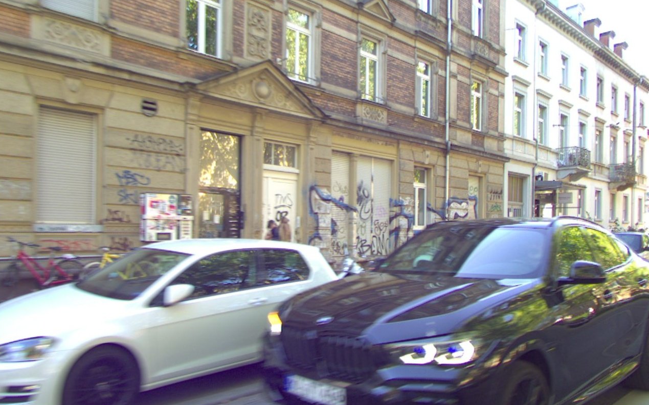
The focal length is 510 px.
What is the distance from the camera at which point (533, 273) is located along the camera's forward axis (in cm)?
395

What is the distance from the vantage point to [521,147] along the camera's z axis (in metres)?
24.4

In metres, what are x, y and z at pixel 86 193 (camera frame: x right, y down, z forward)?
(-4.99, -0.18, 10.29)

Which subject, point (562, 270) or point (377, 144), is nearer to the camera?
point (562, 270)

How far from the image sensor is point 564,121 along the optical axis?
1091 inches

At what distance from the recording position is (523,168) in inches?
965

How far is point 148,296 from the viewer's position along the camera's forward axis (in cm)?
443

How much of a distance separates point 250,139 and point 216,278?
787 centimetres

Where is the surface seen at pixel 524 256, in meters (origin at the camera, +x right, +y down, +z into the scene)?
(1.89, 0.50, 4.97)

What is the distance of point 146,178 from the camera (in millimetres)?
10964

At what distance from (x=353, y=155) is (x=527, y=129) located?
12343 mm

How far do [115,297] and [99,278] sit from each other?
0.80 m

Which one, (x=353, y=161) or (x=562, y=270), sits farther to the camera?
(x=353, y=161)

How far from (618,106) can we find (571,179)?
1011 cm

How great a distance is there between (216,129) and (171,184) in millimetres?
1986

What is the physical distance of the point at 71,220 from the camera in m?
10.1

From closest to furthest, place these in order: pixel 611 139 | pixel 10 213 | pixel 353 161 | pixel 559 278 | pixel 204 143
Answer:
pixel 559 278 < pixel 10 213 < pixel 204 143 < pixel 353 161 < pixel 611 139

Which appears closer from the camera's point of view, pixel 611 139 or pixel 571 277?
pixel 571 277

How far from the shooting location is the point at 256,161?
43.4ft

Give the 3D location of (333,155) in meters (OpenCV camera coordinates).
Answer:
(0.24, -1.41, 15.82)

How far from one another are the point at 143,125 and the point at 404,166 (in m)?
9.66

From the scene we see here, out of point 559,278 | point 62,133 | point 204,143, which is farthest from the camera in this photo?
point 204,143

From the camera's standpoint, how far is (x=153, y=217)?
35.2 feet
